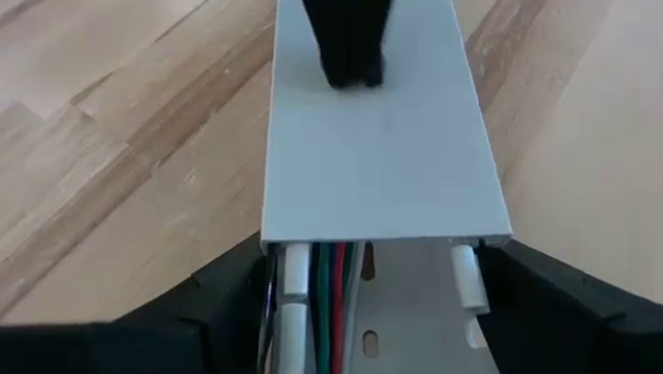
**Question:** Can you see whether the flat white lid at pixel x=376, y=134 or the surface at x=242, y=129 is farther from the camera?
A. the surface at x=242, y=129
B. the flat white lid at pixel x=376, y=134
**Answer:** A

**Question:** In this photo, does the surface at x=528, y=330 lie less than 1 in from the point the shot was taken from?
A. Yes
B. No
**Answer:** B

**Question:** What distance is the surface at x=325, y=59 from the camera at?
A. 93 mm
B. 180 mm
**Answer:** A

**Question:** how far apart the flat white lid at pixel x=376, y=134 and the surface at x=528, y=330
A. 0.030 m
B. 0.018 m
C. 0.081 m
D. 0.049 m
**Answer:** D

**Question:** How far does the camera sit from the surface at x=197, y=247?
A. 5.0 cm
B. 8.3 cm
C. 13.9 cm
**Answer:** C

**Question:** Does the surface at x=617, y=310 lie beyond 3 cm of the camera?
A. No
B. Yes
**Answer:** B

